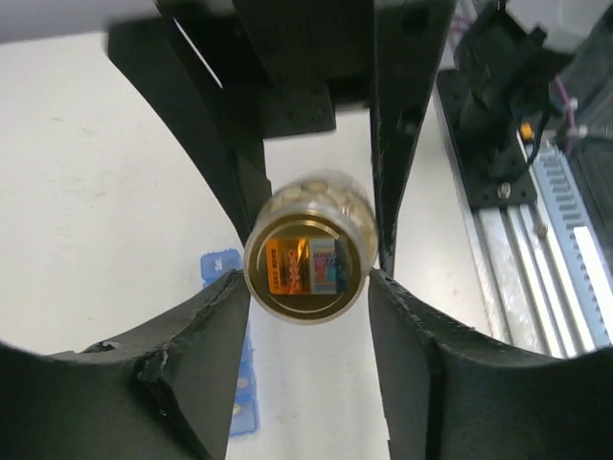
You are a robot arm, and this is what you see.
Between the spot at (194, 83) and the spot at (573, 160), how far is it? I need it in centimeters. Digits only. 44.7
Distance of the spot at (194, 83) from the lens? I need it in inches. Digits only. 4.8
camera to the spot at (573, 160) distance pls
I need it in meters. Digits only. 0.415
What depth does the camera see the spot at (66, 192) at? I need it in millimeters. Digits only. 456
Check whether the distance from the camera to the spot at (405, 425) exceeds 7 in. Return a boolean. False
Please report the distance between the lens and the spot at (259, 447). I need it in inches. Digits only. 13.0
